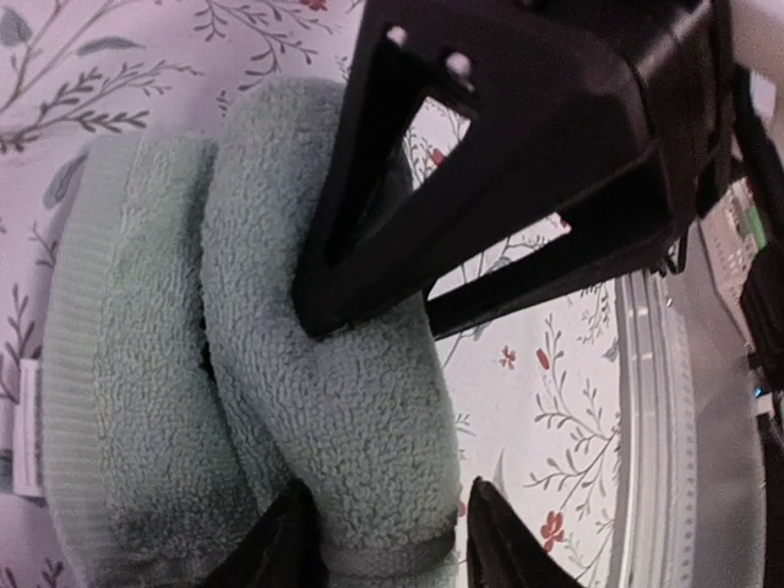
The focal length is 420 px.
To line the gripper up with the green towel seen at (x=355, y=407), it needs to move 0.007 metres left.
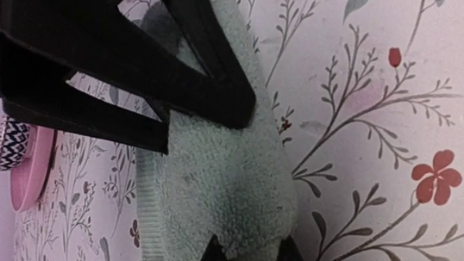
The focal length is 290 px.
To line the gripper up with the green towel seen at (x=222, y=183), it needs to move 0.009 metres left.
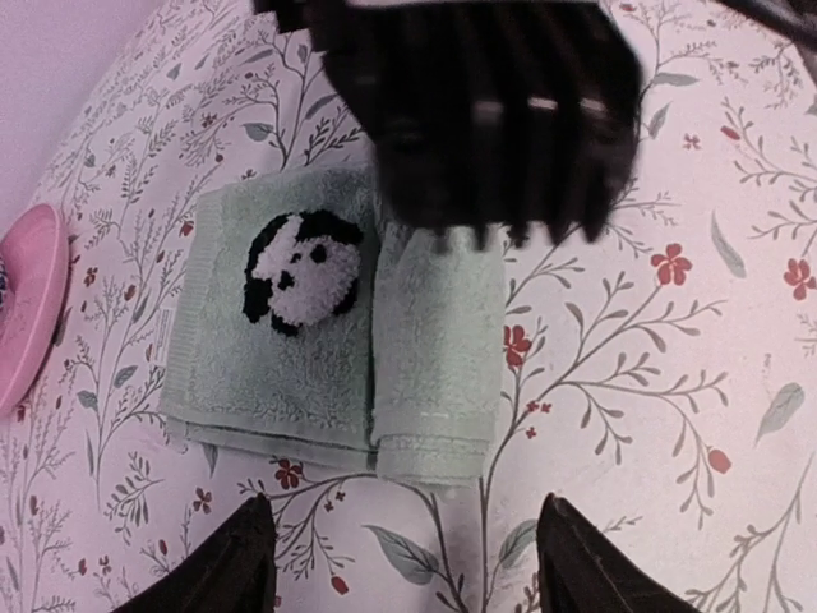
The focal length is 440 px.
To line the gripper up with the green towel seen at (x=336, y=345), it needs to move 0.026 metres left.
